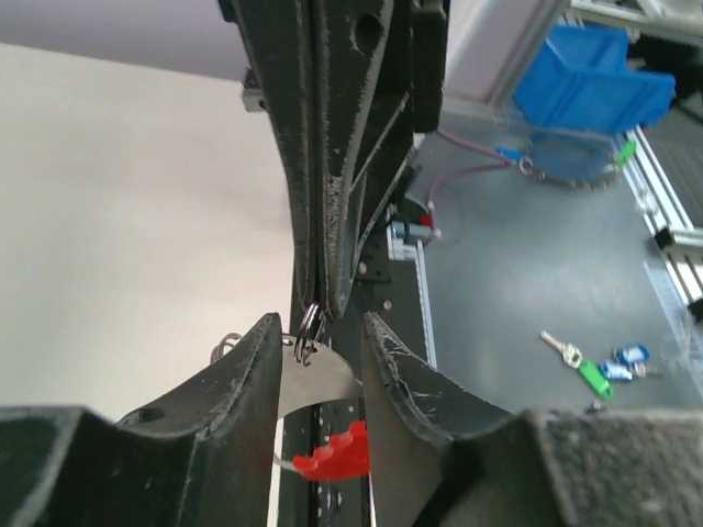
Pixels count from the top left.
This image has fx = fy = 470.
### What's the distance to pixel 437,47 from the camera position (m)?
0.16

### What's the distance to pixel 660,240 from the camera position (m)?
0.72

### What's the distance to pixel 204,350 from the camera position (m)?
0.48

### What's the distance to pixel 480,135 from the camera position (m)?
0.78

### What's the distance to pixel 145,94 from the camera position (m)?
0.66

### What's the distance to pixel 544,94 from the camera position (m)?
0.79

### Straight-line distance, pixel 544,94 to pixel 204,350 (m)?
0.67

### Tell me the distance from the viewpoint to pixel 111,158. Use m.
0.58

